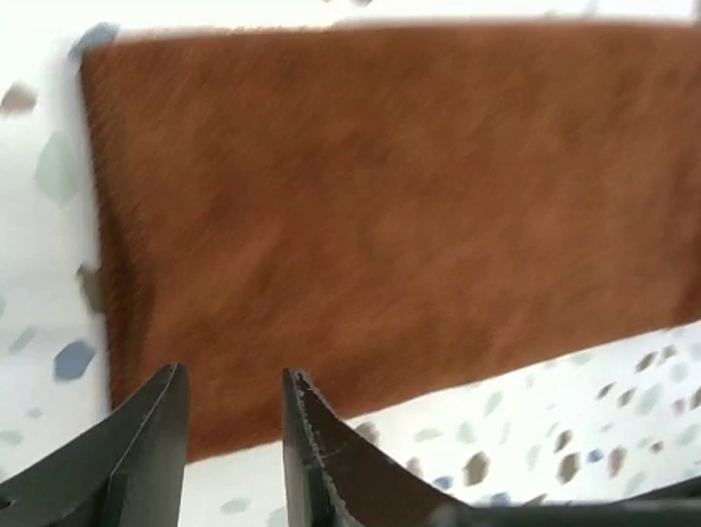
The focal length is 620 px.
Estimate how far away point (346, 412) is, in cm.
25.9
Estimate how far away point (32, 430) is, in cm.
21.0
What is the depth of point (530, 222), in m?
0.27
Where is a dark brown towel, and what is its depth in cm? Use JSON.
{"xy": [398, 211], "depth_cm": 23.9}
